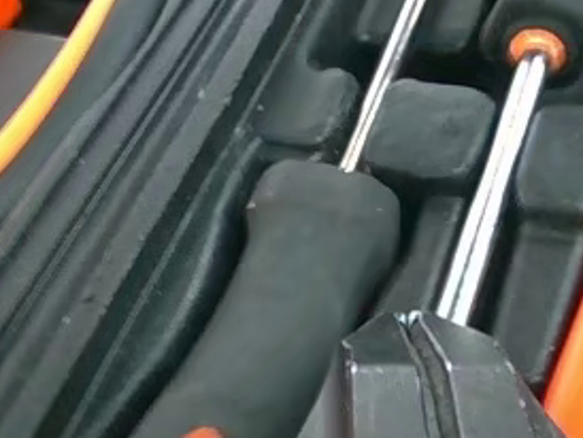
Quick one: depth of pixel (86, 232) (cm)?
Somewhere near 11.0 cm.
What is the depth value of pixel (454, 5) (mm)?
That's 149 mm.
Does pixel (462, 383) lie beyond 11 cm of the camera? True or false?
false
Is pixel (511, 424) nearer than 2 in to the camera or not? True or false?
false
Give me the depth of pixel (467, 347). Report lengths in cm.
8.5 cm.
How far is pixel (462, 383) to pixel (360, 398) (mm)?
I get 10 mm.
